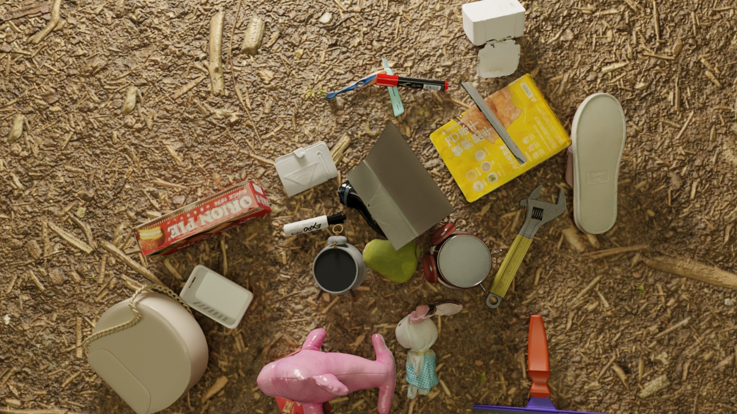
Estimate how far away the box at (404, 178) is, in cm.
88.6
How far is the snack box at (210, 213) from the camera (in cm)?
102.4
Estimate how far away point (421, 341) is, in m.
0.96
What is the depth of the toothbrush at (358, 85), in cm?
108.5
